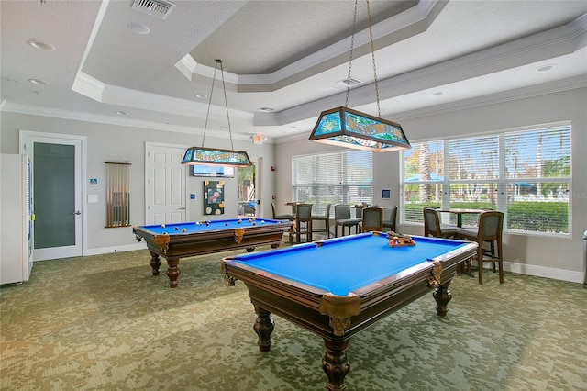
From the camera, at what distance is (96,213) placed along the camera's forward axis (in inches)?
249

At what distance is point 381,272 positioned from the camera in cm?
213

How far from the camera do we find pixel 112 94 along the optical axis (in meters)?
5.44

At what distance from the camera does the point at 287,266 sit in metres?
2.30

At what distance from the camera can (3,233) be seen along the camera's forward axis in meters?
4.17

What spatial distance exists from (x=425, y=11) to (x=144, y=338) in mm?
4390

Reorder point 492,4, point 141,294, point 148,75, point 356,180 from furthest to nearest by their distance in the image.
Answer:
point 356,180, point 148,75, point 141,294, point 492,4

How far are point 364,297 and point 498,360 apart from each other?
1608 millimetres

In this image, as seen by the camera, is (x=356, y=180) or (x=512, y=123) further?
(x=356, y=180)

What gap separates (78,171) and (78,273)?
2.32m

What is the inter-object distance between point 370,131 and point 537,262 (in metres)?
3.95

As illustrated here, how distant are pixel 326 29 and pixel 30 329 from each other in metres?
4.64

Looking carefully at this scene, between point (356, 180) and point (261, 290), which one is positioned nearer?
point (261, 290)

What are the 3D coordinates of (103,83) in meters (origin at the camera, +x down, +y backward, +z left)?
(-1.92, -5.22, 3.25)

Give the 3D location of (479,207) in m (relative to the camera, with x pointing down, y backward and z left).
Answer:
(0.22, -5.39, -3.28)

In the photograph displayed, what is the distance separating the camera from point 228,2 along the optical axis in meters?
2.80

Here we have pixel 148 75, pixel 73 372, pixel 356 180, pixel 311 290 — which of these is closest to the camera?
pixel 311 290

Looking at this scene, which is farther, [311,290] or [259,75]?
[259,75]

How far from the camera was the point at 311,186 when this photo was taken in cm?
847

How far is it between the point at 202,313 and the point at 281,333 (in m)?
1.00

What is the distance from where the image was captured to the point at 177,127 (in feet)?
24.2

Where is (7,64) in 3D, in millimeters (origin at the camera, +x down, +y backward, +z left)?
(-1572, -3678, 3437)

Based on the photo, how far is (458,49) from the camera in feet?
13.1
